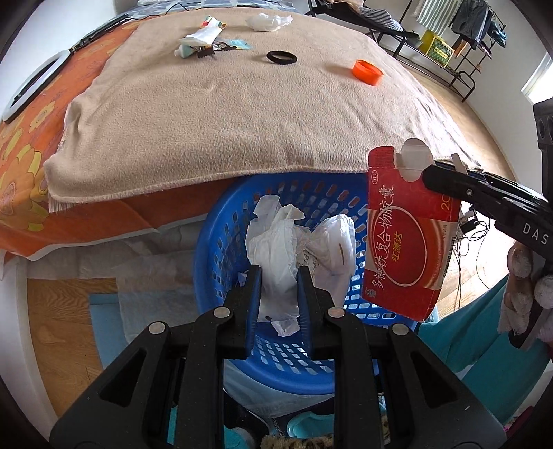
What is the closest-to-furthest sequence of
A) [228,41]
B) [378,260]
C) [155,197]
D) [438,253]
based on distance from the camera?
[438,253]
[378,260]
[155,197]
[228,41]

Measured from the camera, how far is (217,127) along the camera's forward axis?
158mm

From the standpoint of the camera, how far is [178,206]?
0.791ft

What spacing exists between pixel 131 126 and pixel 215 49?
0.464ft

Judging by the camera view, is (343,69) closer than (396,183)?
No

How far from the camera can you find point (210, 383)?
44mm

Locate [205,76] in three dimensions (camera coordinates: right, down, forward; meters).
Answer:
(-0.078, -0.153, 0.184)

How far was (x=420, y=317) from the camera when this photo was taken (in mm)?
143

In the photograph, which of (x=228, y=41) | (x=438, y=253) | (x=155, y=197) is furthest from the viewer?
(x=228, y=41)

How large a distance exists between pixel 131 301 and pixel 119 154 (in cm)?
35.3

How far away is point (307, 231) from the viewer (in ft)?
0.487

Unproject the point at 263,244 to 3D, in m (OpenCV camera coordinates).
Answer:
(-0.008, 0.016, 0.127)

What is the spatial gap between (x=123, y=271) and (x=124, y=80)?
0.365 meters

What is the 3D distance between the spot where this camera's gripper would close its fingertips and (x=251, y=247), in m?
0.023

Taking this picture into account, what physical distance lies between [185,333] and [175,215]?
0.226 metres

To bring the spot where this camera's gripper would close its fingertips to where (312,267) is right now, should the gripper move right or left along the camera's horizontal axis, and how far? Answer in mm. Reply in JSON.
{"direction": "right", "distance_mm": 24}

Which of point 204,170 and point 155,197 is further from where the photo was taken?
point 155,197

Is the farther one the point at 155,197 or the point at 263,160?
the point at 155,197

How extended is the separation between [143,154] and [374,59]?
0.476 meters

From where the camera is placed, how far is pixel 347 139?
18.6cm

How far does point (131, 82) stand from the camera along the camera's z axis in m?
0.164

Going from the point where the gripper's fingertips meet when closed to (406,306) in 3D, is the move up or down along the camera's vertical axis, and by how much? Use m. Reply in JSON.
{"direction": "down", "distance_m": 0.044}

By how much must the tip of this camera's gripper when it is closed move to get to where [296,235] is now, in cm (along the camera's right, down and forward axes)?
(1.2, -2.4, 0.7)

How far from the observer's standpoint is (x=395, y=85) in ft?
0.944

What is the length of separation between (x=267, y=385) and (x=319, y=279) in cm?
10.2

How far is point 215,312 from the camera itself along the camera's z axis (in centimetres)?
7.6

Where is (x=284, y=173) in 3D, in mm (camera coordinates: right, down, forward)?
(6, -39, 180)
